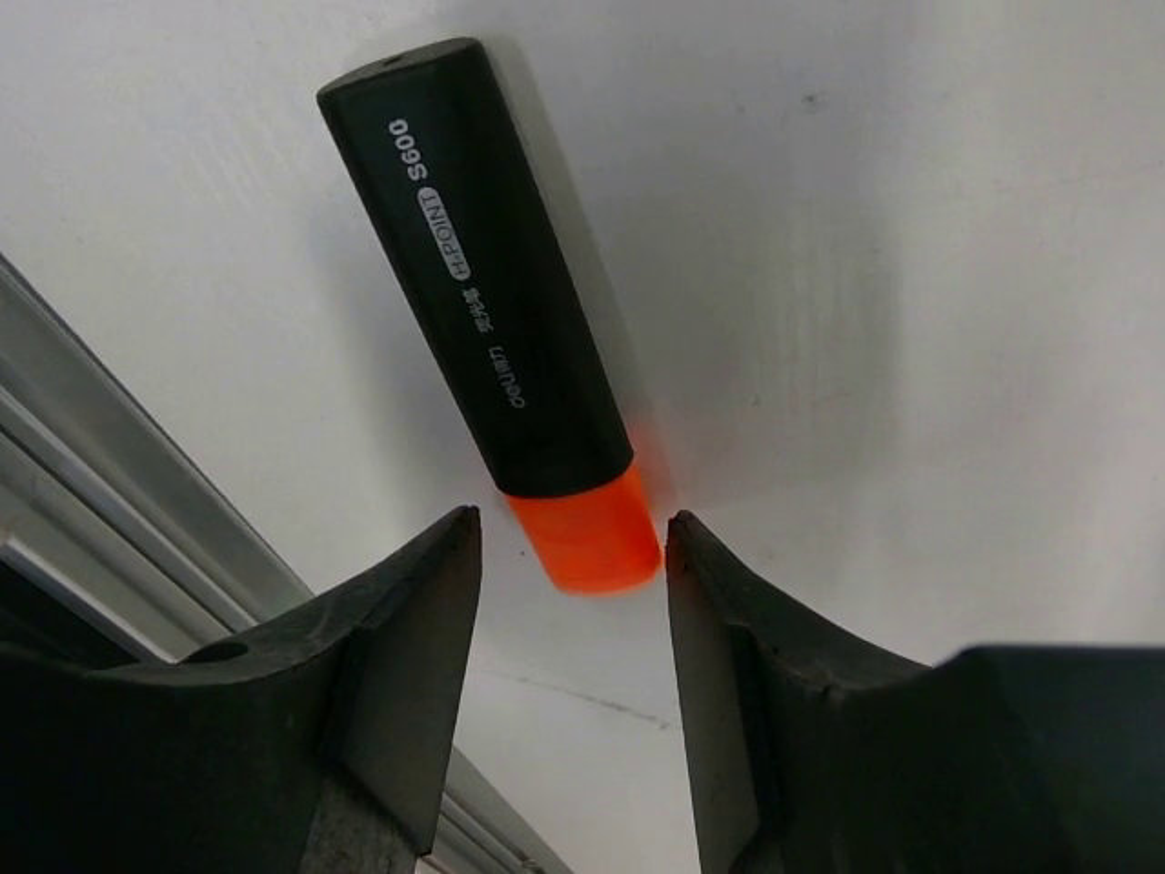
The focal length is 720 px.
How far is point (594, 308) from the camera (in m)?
0.122
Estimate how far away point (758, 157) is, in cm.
10.2
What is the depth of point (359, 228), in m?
0.116
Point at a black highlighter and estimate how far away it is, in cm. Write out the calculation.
Position in the image: (494, 328)
Edge pixels: (435, 356), (576, 292)
Span in the image = sqrt((576 - 435)**2 + (356 - 292)**2) = 155 px
Real span ~ 2.5 cm
Distance = focal length * real span / span in the image = 720 * 2.5 / 155 = 11.6 cm
